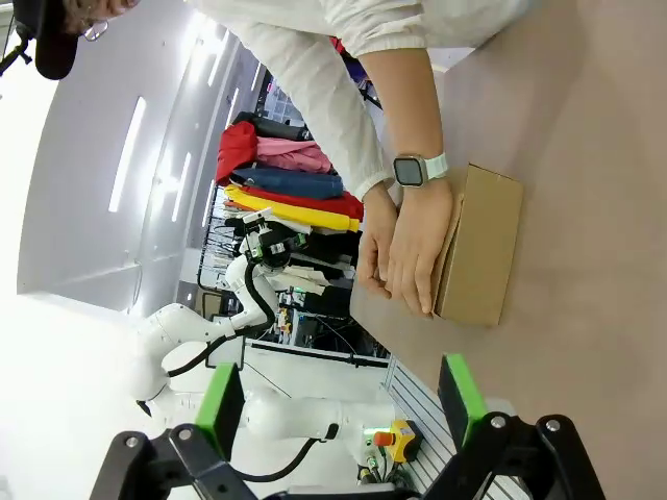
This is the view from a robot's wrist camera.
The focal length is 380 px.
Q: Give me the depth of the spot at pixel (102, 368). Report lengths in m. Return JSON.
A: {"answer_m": 1.540}
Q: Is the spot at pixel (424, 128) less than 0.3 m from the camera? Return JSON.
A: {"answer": false}
